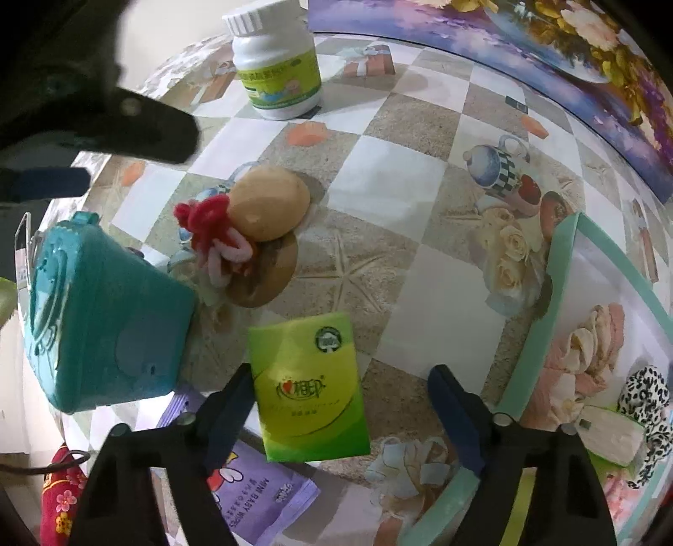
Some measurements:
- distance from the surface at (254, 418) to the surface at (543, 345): 15 centimetres.
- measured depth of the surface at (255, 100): 15 centimetres.
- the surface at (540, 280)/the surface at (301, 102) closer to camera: The surface at (540, 280).
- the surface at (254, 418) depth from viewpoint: 12 centimetres.
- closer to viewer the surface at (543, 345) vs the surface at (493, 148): The surface at (543, 345).
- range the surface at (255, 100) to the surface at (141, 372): 20 centimetres.
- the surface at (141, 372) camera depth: 9 centimetres.
